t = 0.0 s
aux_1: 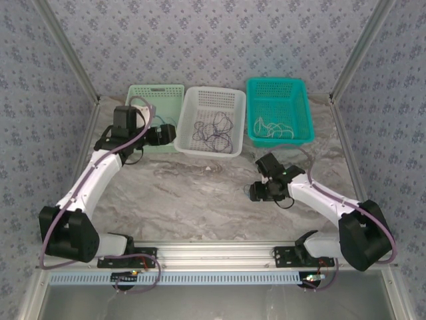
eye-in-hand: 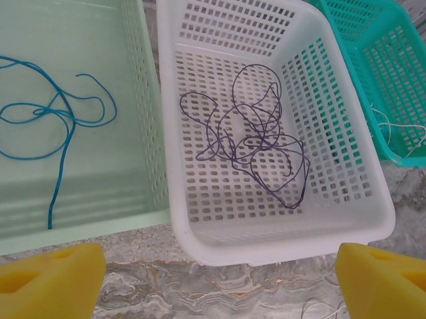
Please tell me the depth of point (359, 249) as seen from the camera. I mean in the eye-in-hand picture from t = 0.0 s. About 0.083 metres from the camera.
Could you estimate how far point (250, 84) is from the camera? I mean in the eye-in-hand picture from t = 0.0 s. 0.424 metres or so.
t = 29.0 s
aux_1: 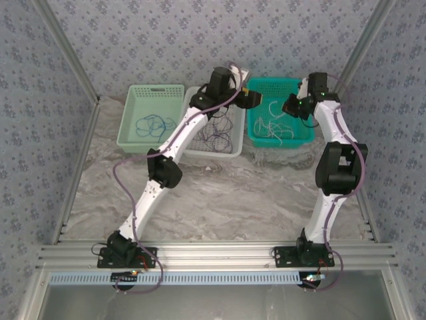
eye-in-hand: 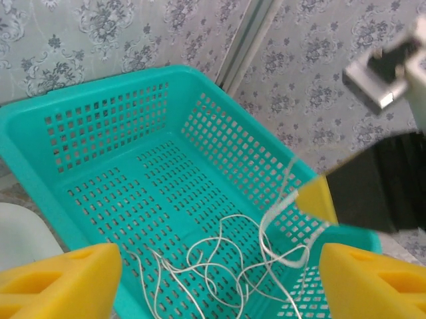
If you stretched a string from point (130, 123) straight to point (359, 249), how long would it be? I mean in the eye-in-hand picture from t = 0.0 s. I'd say 0.292 metres.
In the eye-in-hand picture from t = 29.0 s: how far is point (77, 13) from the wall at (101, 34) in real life 0.036 metres
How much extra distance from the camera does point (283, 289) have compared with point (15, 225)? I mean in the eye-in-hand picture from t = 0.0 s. Around 0.086 metres, I think.
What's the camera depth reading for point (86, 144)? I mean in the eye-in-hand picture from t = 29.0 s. Maybe 0.312 metres.
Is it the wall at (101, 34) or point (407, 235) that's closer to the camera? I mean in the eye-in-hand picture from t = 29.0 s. Should be the wall at (101, 34).
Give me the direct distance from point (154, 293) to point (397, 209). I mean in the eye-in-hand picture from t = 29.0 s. They're about 0.235 metres apart.
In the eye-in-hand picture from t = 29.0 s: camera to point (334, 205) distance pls Around 0.178 metres.
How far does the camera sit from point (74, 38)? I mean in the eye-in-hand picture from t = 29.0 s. That's 0.260 metres.
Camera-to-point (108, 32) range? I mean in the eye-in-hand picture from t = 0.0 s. Around 0.354 metres.
